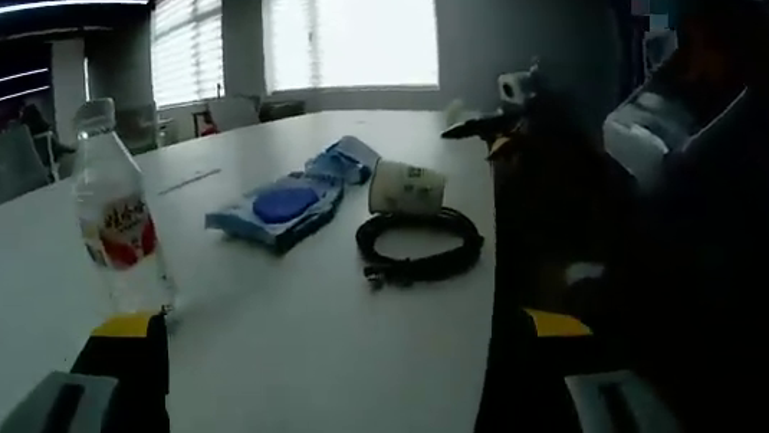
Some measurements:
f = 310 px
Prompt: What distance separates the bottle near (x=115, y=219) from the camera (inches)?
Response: 6.0

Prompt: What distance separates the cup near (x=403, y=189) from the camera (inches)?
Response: 13.2

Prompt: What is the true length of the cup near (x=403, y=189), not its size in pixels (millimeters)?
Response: 81

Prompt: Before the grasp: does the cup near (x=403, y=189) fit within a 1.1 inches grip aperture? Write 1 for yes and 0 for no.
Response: 0

